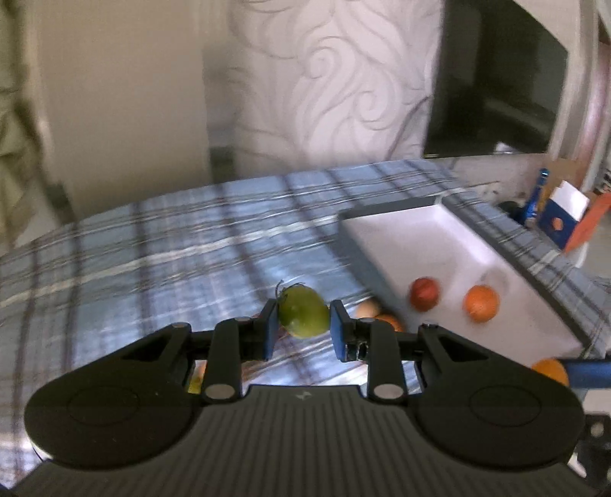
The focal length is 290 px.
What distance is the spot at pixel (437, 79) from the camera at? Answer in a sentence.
That's 52.7 cm.

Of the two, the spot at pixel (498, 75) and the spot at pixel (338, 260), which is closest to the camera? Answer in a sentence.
It's the spot at pixel (338, 260).

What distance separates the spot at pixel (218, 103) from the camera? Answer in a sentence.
I'd say 42.9 cm.

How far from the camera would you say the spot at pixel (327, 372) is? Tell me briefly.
Close to 22.3 cm.

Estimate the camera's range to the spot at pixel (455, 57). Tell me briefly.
Close to 50.1 cm.

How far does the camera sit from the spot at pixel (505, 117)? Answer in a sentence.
That's 69.0 cm.

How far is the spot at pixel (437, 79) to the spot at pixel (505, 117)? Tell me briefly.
Somewhere around 38.0 cm.

